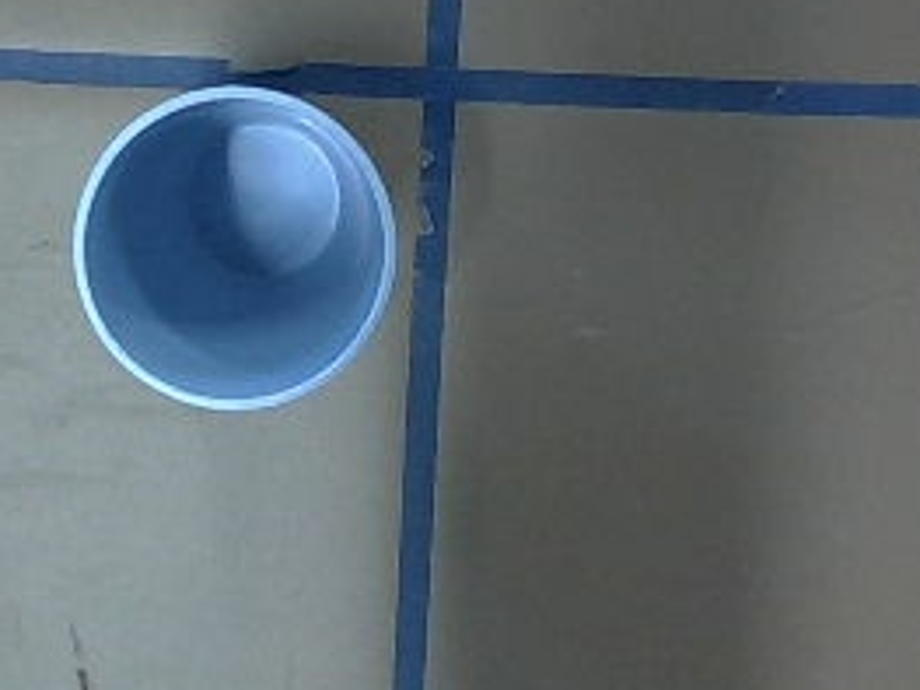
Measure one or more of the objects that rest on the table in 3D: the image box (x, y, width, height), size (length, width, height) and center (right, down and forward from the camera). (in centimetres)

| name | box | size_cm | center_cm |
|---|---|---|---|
| blue plastic cup | [73, 88, 326, 322] | [7.9, 7.4, 9.4] | [-5.9, -3.1, 44.7] |

